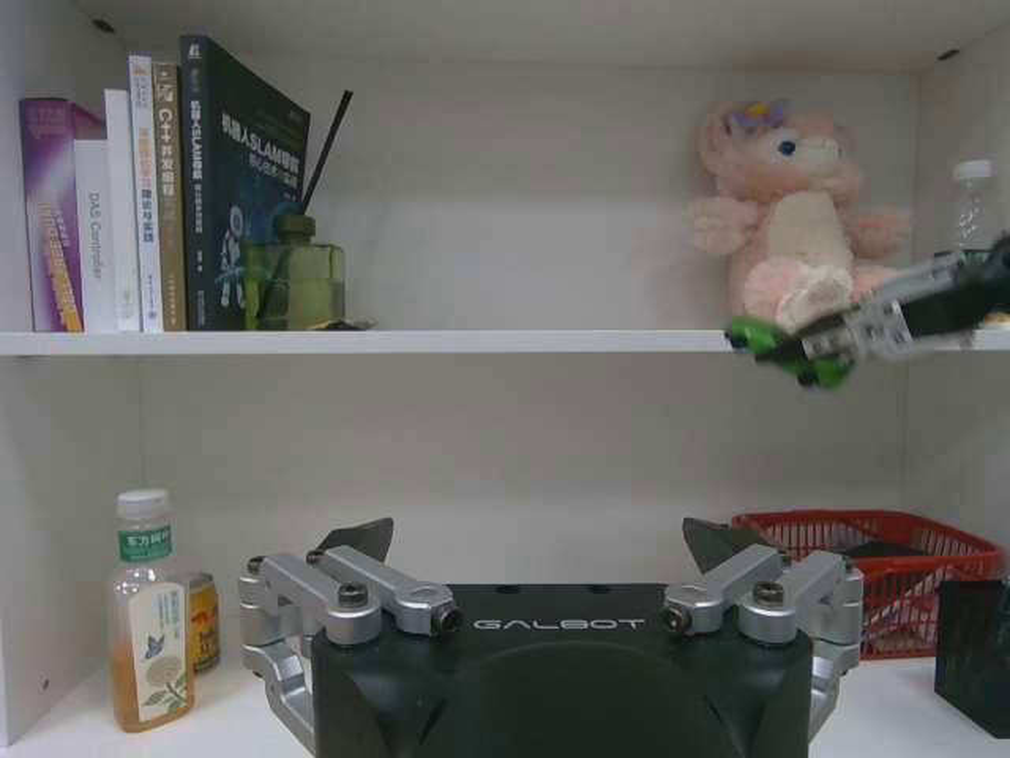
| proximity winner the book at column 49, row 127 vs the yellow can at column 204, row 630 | the book |
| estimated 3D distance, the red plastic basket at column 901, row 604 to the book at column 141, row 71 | 89.3 centimeters |
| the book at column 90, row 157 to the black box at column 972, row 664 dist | 90.3 centimeters |
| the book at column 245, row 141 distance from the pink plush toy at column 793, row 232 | 57.0 centimeters |
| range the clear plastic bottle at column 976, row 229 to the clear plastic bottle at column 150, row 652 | 90.5 centimeters |
